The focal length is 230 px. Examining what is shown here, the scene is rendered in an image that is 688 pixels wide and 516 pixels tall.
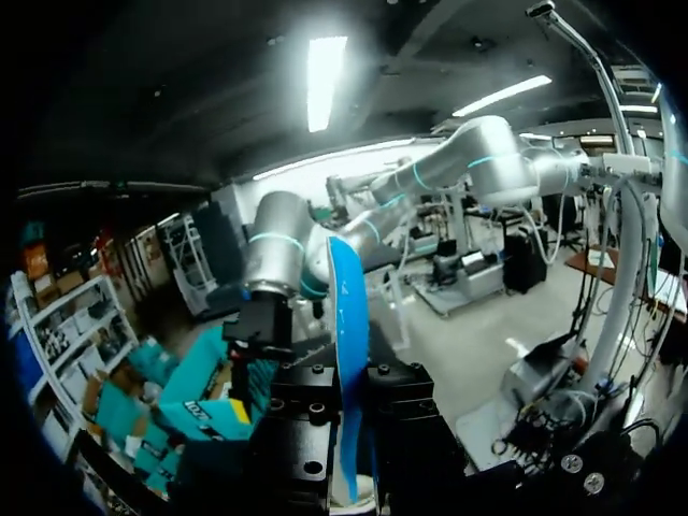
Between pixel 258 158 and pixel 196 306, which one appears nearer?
pixel 196 306

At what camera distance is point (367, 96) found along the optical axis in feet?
9.332

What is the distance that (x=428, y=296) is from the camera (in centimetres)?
210.2

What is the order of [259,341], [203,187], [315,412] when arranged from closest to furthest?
[315,412] → [259,341] → [203,187]

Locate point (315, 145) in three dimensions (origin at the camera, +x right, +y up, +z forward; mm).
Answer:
(-733, 2519, 4328)

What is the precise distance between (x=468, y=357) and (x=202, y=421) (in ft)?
4.979

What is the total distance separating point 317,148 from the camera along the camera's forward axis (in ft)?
14.265

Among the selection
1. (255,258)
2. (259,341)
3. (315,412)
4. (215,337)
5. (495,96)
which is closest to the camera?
(315,412)

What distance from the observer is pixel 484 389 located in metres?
1.009

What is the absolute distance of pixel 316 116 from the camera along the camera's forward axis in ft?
8.366

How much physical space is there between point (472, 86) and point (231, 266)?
4.944 metres

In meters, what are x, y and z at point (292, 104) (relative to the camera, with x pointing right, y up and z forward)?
(-0.890, 2.488, 2.830)

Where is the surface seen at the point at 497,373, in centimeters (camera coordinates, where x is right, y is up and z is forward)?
(91.2, -67.7, 107.5)

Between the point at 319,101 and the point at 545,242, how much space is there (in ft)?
9.364

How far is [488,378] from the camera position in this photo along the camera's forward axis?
1.067 m

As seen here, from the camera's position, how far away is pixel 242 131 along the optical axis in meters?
3.088

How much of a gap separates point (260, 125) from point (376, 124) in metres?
2.527

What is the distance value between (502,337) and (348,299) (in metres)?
1.753

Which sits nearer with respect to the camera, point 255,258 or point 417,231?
point 255,258

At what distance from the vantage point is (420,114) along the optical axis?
4.275 metres

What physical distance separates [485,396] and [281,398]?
1387mm

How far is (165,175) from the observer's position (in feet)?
9.297
